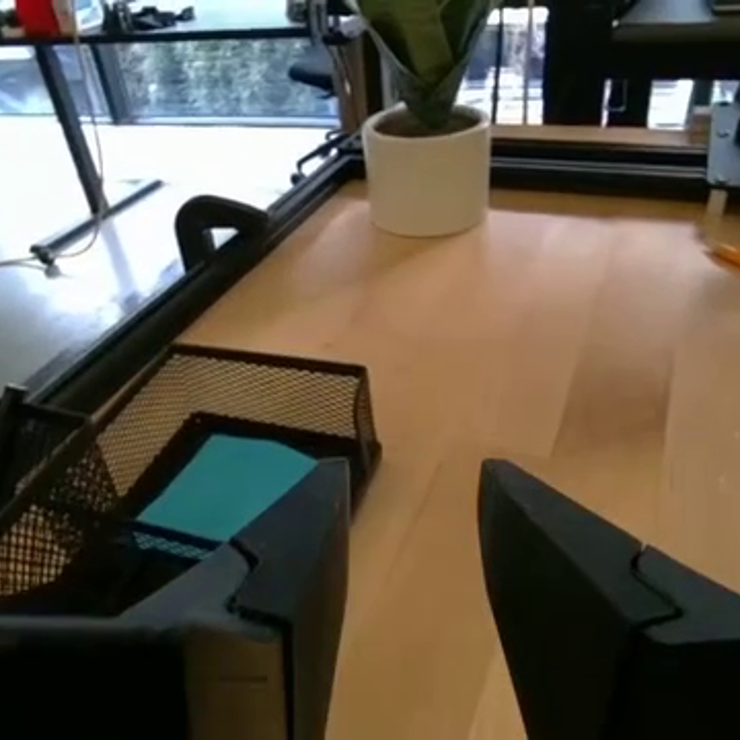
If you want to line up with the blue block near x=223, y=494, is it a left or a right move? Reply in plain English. With the gripper as reference, the blue block near x=223, y=494 sits to the left.
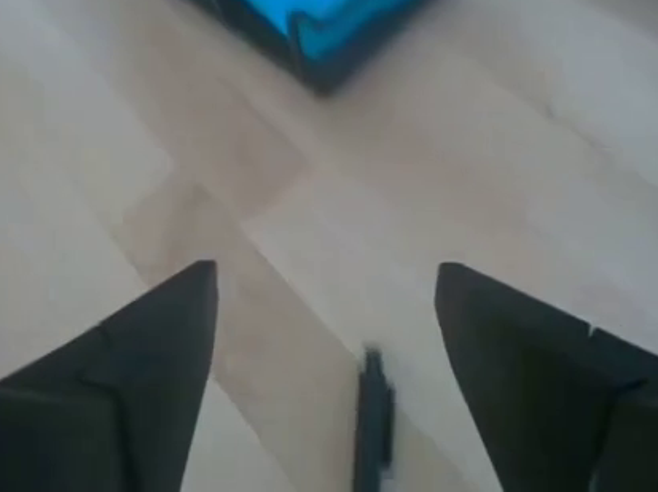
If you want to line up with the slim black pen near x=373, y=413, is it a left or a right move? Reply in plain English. With the gripper as reference, the slim black pen near x=373, y=413 sits to the right.
